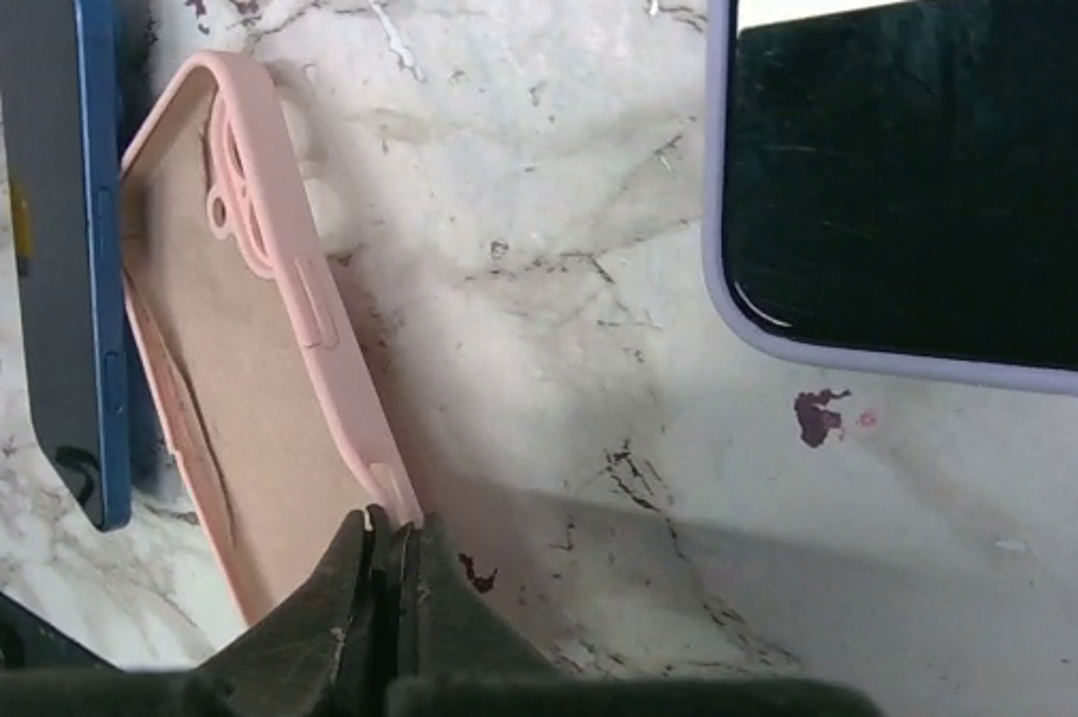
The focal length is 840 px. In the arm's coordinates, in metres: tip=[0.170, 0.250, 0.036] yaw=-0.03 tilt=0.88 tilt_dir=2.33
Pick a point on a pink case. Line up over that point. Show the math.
Pink case: at (252, 314)
Where the gripper would land: (488, 496)
Offset right in the picture ≈ -0.053 m
Offset up in the picture ≈ 0.033 m
Picture right, in the arm's axes = (cos(yaw), sin(yaw)) = (cos(-0.03), sin(-0.03)) = (1.000, -0.030)
Picture up, in the arm's axes = (-sin(yaw), cos(yaw)) = (0.030, 1.000)
Move = offset right × picture right + offset up × picture up = -0.053 × (1.000, -0.030) + 0.033 × (0.030, 1.000) = (-0.052, 0.035) m
Goal = tip + move = (0.170, 0.250) + (-0.052, 0.035) = (0.118, 0.285) m
Distance to move = √((-0.052)² + 0.035²) = 0.063 m
Already lined up (within 0.02 m)? 0.063 ≥ 0.02, so no
